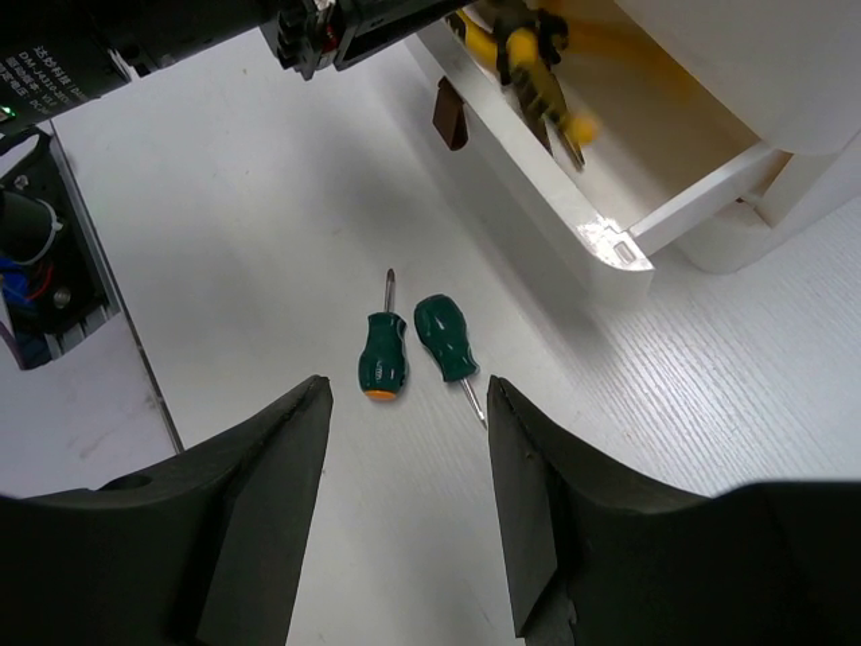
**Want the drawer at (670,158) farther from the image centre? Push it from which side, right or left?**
Left.

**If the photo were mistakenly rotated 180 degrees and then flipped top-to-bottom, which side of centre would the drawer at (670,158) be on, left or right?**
Left.

